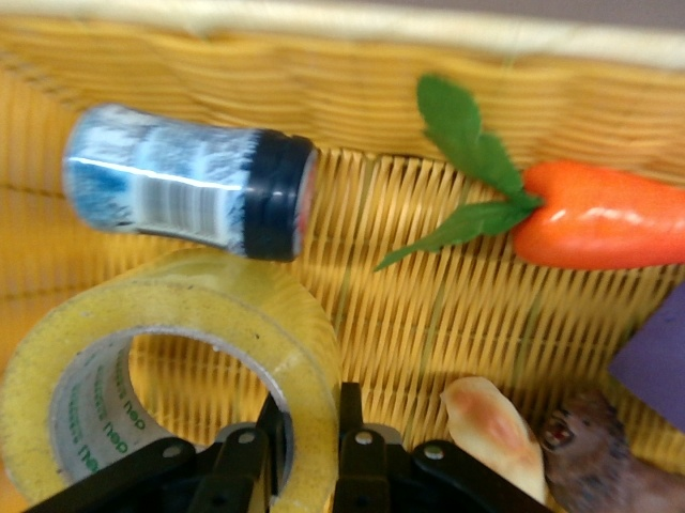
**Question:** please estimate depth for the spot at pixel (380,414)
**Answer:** 20.7 centimetres

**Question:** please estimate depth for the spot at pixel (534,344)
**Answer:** 19.4 centimetres

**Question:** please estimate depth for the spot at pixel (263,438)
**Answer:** 11.7 centimetres

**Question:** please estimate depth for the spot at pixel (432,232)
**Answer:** 17.3 centimetres

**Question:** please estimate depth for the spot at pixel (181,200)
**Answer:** 13.9 centimetres

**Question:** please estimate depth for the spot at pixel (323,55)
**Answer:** 12.3 centimetres

